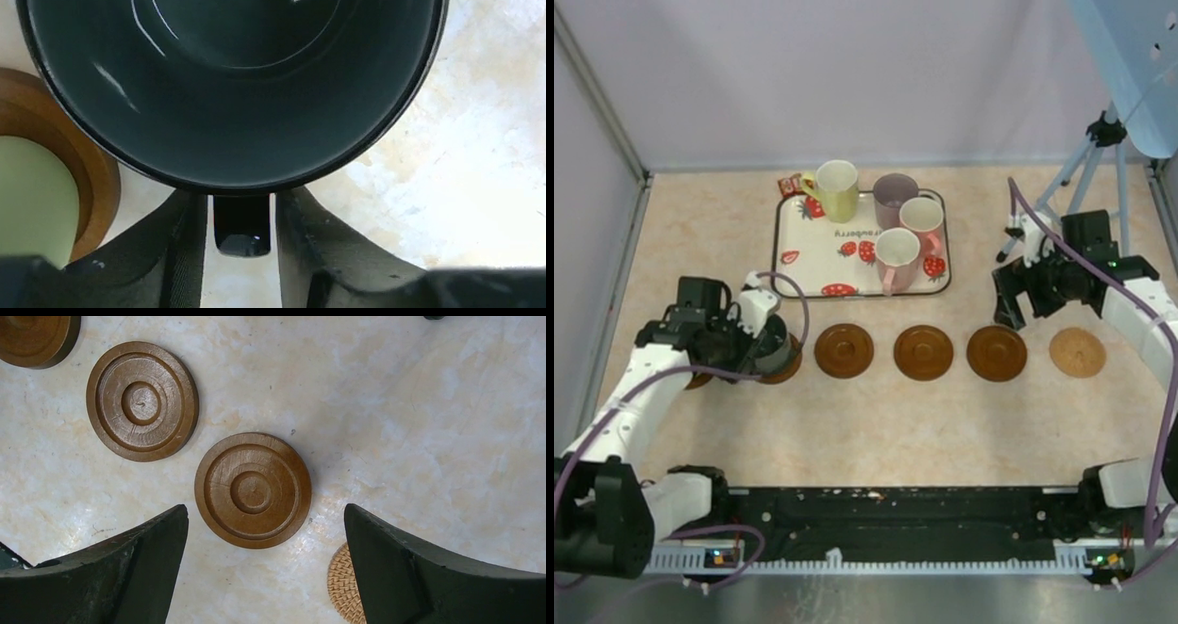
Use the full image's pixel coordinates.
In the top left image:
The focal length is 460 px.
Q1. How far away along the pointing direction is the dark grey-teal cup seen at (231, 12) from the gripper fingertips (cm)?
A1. 2.8

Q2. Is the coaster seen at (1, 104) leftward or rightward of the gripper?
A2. left

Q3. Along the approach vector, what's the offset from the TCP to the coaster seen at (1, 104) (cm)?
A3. 5.4

